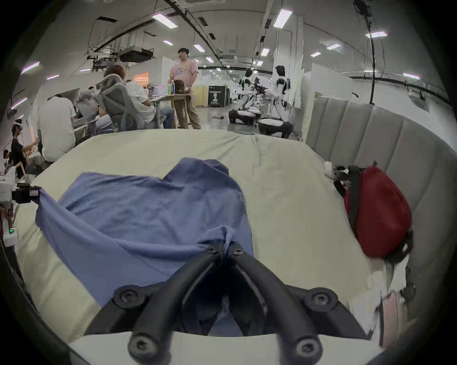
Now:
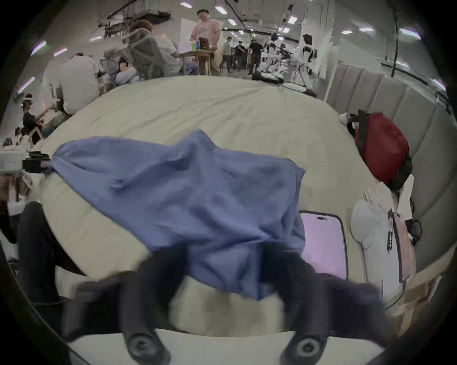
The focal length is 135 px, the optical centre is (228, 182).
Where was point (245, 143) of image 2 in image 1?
hidden
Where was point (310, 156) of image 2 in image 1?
hidden
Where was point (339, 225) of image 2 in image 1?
out of view
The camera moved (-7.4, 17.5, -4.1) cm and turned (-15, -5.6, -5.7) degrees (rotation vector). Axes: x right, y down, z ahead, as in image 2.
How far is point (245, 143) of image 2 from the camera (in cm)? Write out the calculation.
In image 1: hidden, so can't triangulate
Depth by eye ≈ 24.2 cm
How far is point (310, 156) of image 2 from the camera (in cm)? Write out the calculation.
In image 1: hidden, so can't triangulate
Depth by eye ≈ 24.0 cm
